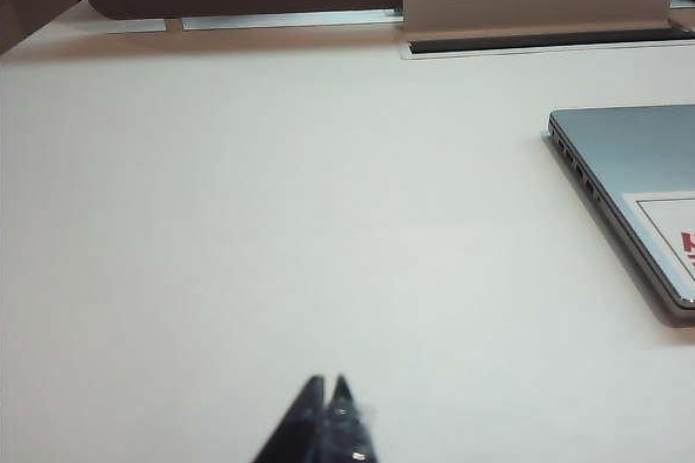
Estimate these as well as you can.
end effector tip to the laptop at (661, 169) distance: 355 millimeters.
